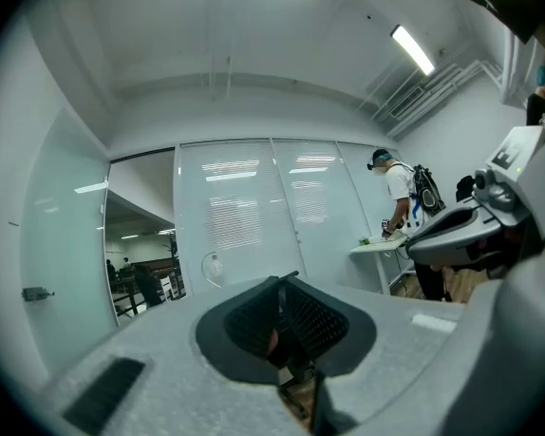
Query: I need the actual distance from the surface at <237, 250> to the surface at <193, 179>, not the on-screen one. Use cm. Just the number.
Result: 82.7
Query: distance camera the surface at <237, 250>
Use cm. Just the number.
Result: 127.1
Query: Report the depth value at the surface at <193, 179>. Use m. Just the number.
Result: 1.309
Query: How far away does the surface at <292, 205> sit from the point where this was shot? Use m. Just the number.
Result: 1.467
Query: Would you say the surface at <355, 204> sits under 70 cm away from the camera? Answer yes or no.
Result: no
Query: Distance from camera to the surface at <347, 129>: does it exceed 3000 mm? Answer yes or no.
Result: no
